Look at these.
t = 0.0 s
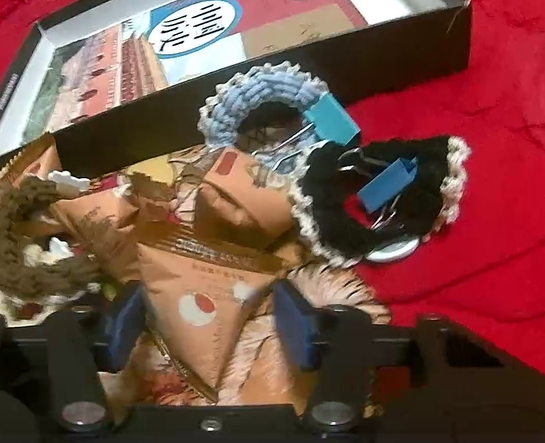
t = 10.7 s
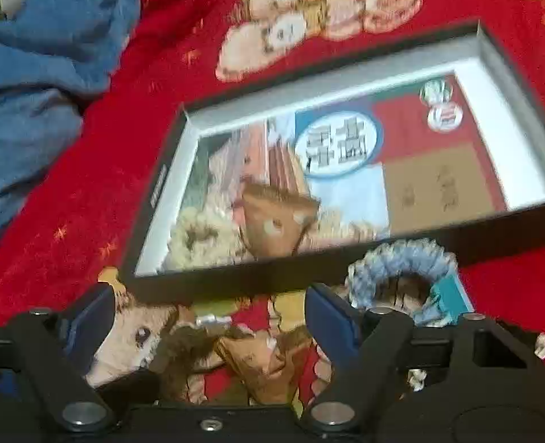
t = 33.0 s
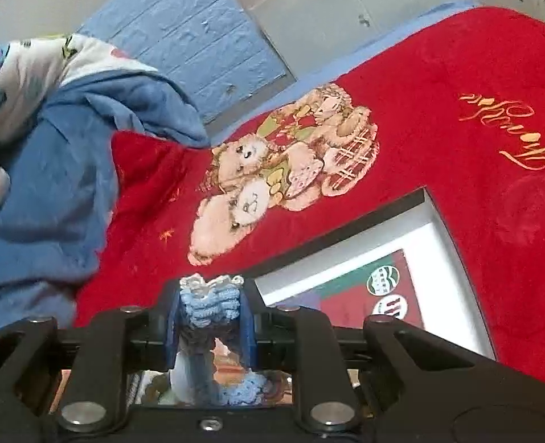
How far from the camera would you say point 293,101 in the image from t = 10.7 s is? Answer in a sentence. The z-distance from the camera to point 293,101 in the image from t = 10.7 s is 41.3 cm.
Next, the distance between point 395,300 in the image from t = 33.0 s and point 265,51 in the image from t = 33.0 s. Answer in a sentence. The vector from point 395,300 in the image from t = 33.0 s to point 265,51 in the image from t = 33.0 s has a length of 79.7 cm.
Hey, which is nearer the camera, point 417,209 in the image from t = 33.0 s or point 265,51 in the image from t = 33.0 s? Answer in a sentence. Checking point 417,209 in the image from t = 33.0 s against point 265,51 in the image from t = 33.0 s, the one with less depth is point 417,209 in the image from t = 33.0 s.
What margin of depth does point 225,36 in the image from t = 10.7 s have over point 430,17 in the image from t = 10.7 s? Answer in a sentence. The range offset of point 225,36 in the image from t = 10.7 s beyond point 430,17 in the image from t = 10.7 s is 15.8 cm.
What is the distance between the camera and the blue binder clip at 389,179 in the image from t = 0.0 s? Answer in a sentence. From where the picture was taken, the blue binder clip at 389,179 in the image from t = 0.0 s is about 16.4 cm away.
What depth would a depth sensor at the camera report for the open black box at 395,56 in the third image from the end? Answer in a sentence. Seen from the camera, the open black box at 395,56 in the third image from the end lies at a depth of 20.1 cm.
